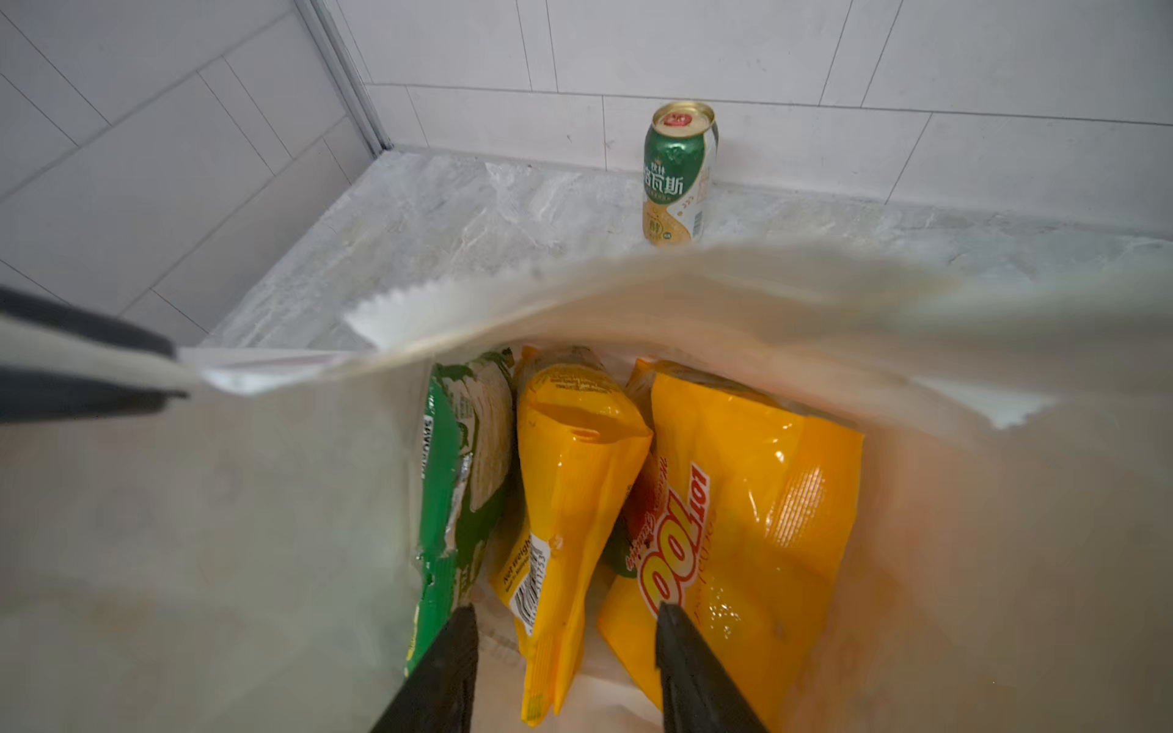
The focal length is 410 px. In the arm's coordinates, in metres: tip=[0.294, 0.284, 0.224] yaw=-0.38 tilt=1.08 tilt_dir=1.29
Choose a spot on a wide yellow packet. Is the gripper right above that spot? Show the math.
Wide yellow packet: at (756, 506)
Spot straight below the gripper: (619, 672)
Error right in the image ≈ 0.057 m
Error up in the image ≈ 0.035 m
Image right, in the arm's axes = (cos(yaw), sin(yaw)) = (cos(-0.38), sin(-0.38)) = (0.929, -0.371)
Image up, in the arm's axes = (-sin(yaw), cos(yaw)) = (0.371, 0.929)
Move = error right × image right + error up × image up = 0.057 × (0.929, -0.371) + 0.035 × (0.371, 0.929) = (0.066, 0.011) m
Target = tip + move = (0.294, 0.284) + (0.066, 0.011) = (0.360, 0.295) m
Distance to move = √(0.066² + 0.011²) = 0.067 m
Lined up (within 0.02 m)? 0.067 ≥ 0.02, so no
